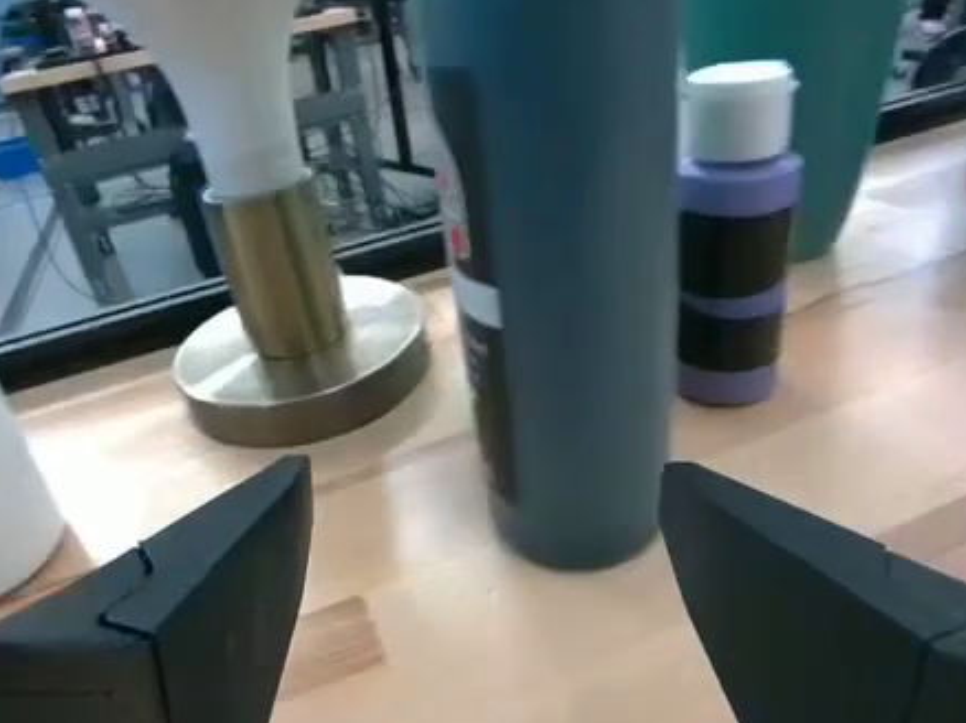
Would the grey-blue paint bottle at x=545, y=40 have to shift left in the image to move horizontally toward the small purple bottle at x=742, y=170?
No

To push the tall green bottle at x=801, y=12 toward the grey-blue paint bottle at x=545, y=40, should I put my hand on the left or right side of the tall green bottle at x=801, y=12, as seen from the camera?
Right

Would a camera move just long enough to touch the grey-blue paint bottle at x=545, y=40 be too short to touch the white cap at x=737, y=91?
Yes

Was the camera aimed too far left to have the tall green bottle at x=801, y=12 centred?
Yes

